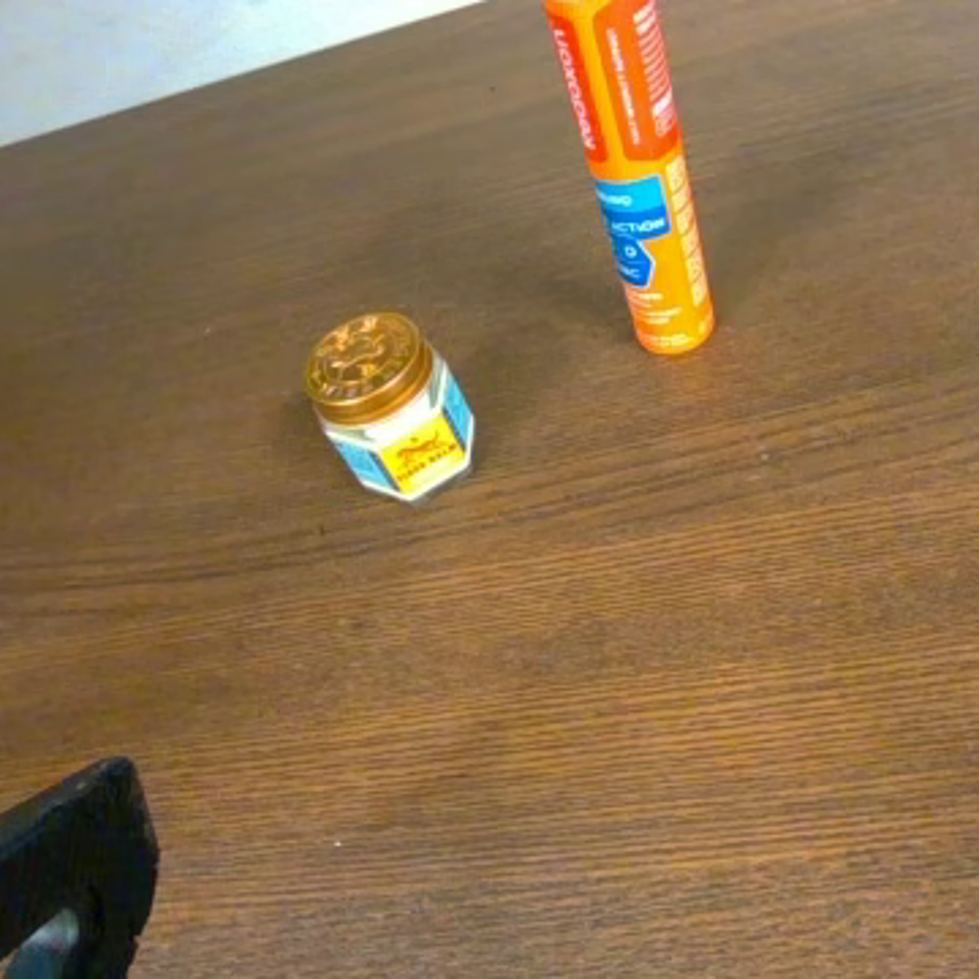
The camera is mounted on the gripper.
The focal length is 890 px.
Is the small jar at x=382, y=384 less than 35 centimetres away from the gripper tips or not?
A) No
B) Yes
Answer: B
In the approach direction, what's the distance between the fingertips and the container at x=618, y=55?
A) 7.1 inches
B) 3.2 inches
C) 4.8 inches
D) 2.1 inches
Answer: A
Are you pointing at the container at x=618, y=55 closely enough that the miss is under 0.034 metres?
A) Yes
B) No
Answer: B
